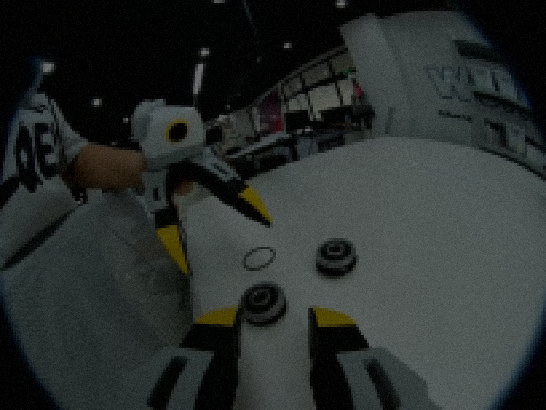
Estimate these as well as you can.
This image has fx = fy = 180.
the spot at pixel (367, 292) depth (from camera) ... 5.4 inches.
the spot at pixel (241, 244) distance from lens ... 10.6 inches.
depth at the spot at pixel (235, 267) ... 8.8 inches.
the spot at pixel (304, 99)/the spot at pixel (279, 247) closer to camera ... The spot at pixel (279, 247).
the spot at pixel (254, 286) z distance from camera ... 6.5 inches.
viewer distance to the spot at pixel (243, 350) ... 4.7 inches.
